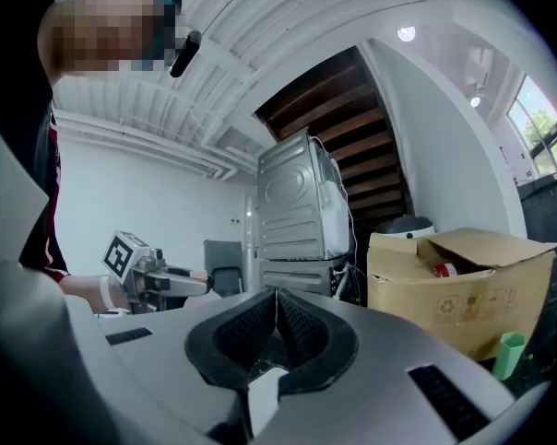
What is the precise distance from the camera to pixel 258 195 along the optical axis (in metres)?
1.022

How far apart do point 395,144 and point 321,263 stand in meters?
1.556

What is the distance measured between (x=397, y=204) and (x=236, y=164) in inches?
101.05

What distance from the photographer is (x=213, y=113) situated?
3.978 ft

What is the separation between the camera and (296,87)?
110.7 centimetres

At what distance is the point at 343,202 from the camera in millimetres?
868

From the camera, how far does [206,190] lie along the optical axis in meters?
2.087

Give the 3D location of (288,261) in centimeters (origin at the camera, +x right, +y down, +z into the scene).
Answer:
(5.7, 23.1, 81.3)

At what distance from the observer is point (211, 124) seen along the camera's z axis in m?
1.491

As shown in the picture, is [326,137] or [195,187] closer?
[326,137]

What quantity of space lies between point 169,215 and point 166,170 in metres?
0.672

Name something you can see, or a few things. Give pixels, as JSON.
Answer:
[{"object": "cardboard box", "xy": [462, 287]}]

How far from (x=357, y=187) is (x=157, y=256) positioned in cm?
208.1

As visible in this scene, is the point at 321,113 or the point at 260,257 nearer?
the point at 260,257

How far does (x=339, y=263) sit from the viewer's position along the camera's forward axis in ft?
2.261

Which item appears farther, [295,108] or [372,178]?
[372,178]

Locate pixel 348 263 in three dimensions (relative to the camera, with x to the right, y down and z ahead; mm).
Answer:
(428, 259, 790)

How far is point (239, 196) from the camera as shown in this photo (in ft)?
8.334
